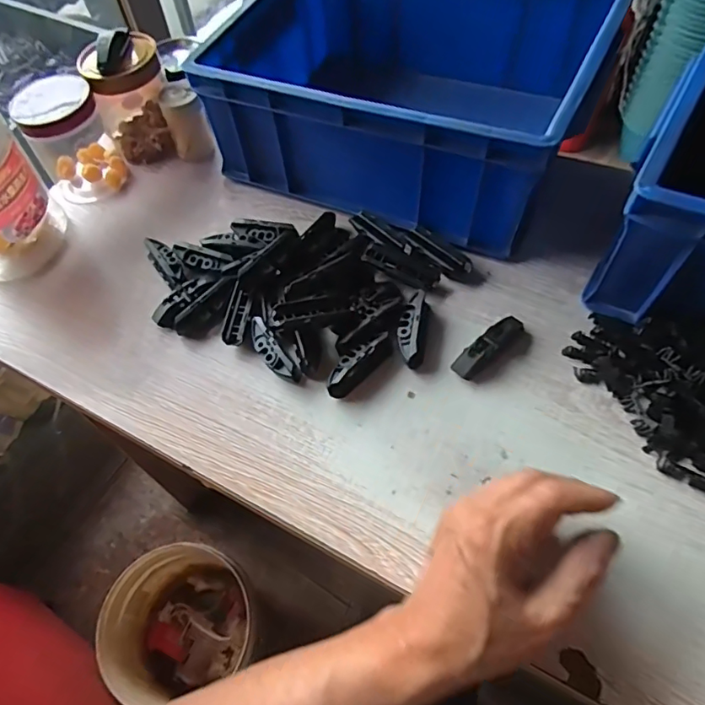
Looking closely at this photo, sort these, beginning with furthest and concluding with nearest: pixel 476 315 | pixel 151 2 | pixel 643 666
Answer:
pixel 151 2, pixel 476 315, pixel 643 666

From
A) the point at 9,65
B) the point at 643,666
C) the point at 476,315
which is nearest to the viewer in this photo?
the point at 643,666

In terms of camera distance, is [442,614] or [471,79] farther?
[471,79]

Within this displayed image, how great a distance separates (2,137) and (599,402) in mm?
568

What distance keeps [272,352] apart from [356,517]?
15.0cm

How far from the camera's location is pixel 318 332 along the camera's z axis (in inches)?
17.44

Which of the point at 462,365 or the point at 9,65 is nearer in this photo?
the point at 462,365

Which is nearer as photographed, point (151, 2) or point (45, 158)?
point (45, 158)

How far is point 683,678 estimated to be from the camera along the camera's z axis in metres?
0.314

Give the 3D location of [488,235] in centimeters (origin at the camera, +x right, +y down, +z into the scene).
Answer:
(11.8, -10.2, 47.7)

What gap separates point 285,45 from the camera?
1.980 feet

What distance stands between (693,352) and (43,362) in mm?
537

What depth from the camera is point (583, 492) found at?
0.294 m

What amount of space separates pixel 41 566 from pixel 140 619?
1.124 ft

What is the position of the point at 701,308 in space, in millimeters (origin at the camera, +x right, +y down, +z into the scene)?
(251, -31, 409)

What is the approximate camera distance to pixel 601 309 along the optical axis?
0.452 m

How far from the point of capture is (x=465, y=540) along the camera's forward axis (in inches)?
11.18

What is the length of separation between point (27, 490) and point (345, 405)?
103.7cm

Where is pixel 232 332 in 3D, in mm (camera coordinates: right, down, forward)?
(-109, -17, 447)

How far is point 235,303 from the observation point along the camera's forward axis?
0.458m

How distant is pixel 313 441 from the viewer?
405 mm

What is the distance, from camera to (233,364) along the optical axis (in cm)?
44.7

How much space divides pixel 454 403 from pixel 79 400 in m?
0.323
